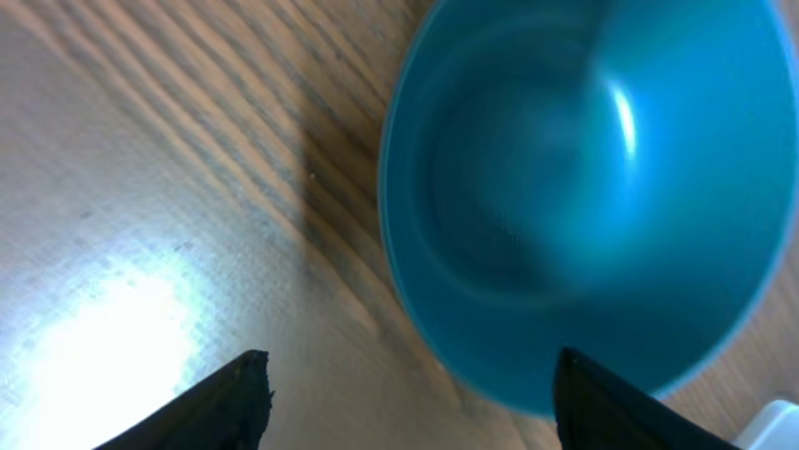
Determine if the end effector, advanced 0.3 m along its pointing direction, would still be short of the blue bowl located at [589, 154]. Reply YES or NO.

NO

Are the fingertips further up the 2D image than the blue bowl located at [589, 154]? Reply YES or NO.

NO.

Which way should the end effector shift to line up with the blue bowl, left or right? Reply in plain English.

Right, judging by the image.

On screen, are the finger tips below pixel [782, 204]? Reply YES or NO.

YES.

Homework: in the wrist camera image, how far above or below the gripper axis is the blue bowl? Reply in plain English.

A correction of 0.015 m up.

